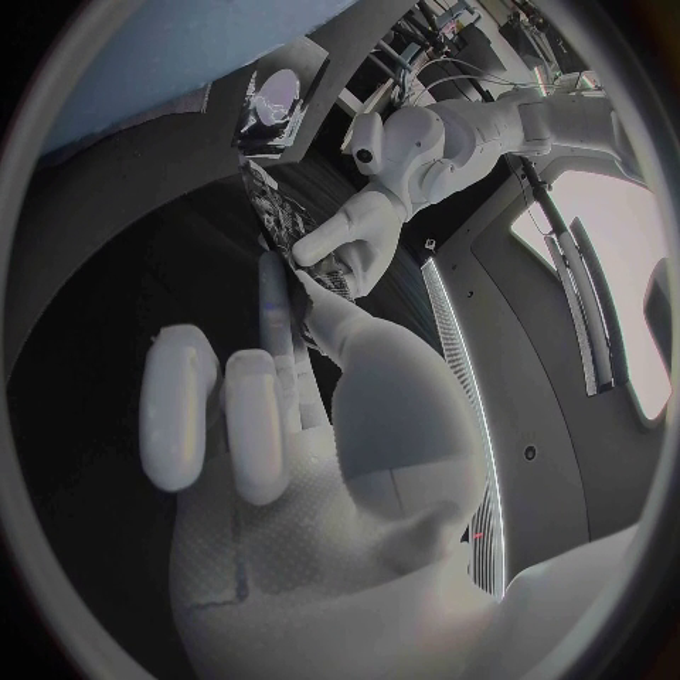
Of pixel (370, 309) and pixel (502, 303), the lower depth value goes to pixel (370, 309).
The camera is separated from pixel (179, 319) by 0.416 metres.
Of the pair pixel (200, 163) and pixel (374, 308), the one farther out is pixel (374, 308).
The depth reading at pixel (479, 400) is 1.357 metres.
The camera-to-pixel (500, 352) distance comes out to 1.351 metres.
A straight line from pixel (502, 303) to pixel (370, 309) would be 1.532 metres long.
